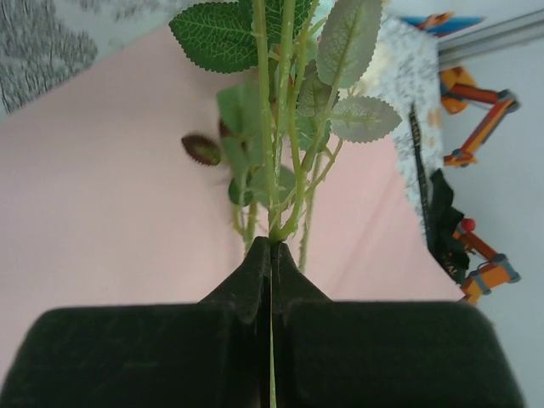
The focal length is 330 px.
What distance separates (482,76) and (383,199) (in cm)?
34.9

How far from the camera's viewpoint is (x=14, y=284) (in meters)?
0.153

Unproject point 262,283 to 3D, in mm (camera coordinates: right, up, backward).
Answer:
(-2, -22, -93)

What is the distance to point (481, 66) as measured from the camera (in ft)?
1.850

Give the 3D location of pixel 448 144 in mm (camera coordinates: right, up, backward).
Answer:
(337, 114, -620)

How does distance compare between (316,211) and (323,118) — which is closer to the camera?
(323,118)

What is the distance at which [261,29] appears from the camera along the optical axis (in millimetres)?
130

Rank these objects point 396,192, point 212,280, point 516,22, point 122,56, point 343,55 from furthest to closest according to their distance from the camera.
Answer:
point 516,22 > point 396,192 > point 212,280 > point 122,56 > point 343,55

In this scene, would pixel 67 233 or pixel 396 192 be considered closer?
pixel 67 233

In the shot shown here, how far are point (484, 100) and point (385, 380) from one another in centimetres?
68.0

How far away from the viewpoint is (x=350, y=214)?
1.165 feet

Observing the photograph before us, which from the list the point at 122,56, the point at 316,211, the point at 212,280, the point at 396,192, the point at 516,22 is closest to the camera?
the point at 122,56

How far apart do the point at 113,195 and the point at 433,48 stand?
0.548m

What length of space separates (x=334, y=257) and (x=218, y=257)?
0.143 m

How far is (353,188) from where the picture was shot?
357mm

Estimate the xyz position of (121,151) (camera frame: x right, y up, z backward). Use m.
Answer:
(-0.083, 0.030, -0.187)

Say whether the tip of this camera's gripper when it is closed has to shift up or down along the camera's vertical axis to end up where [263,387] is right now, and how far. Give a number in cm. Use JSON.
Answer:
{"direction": "down", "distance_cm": 2.1}

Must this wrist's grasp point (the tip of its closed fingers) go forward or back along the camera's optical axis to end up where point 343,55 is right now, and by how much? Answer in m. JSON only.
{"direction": "back", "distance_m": 0.021}

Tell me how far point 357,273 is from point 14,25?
1.122 ft

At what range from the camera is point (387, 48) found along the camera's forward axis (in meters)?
0.415

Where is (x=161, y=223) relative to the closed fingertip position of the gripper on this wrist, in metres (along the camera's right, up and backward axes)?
(-0.067, 0.007, -0.055)

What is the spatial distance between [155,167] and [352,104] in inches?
4.82

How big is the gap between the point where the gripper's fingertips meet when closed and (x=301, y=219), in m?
0.149

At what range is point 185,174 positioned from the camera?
0.216 meters

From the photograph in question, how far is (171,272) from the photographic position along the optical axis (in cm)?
20.9

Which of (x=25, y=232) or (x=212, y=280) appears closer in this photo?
(x=25, y=232)

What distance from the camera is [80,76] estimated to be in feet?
0.566
